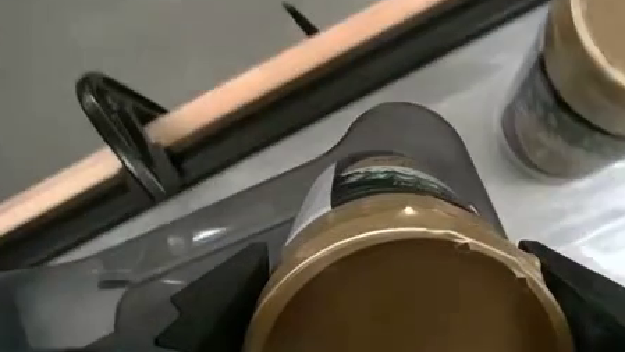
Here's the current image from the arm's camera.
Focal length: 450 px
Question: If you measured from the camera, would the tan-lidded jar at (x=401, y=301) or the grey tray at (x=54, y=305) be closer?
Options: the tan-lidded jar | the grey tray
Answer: the tan-lidded jar

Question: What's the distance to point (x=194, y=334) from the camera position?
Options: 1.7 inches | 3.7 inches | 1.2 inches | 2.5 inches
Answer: 2.5 inches

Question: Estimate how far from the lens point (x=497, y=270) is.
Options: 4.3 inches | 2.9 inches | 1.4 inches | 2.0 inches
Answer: 2.9 inches

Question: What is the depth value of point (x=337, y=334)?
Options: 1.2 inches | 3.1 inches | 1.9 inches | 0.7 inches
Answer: 3.1 inches

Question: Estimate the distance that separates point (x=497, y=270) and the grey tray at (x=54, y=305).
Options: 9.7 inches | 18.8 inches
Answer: 9.7 inches

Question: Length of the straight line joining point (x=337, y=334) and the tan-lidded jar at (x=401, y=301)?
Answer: 0.5 inches

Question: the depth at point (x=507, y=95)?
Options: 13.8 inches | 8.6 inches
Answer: 8.6 inches

